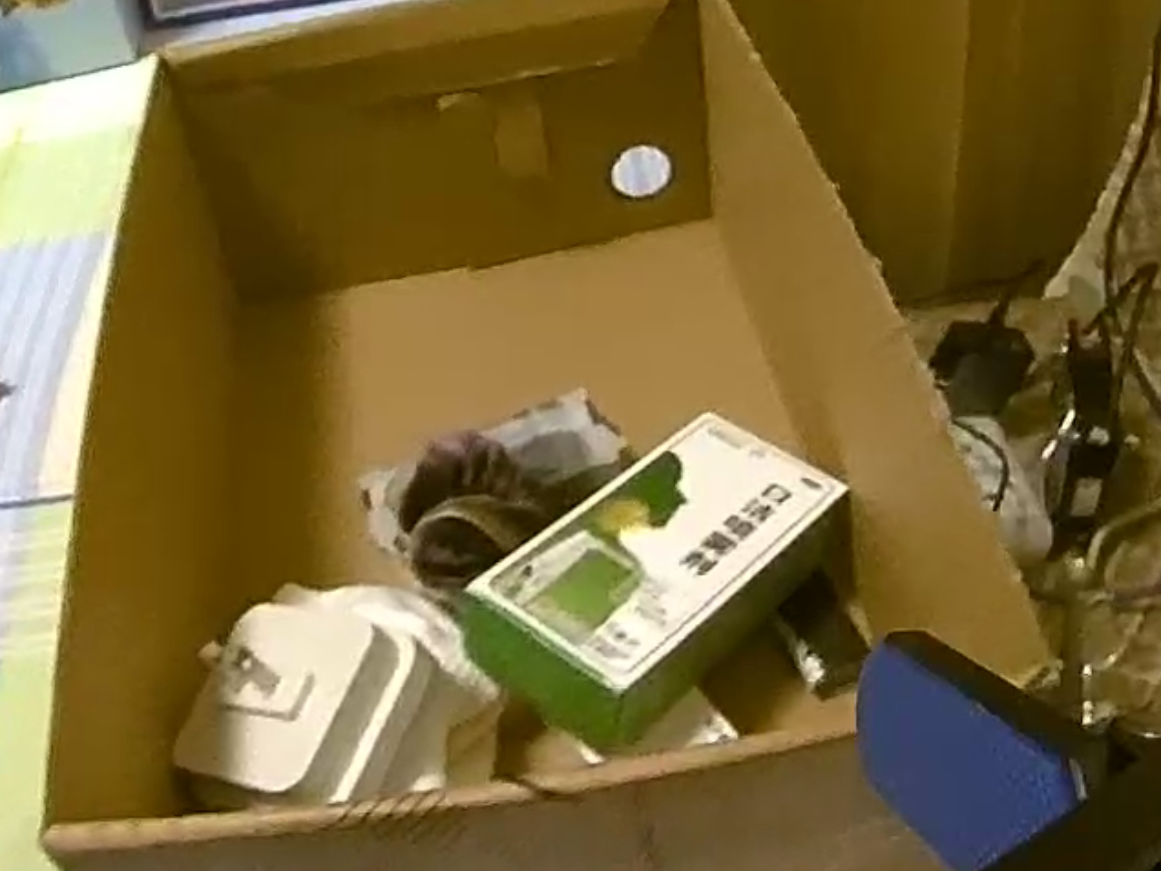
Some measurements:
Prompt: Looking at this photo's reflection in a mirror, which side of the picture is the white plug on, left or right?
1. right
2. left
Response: 1

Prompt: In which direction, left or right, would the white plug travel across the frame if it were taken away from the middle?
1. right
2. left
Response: 2

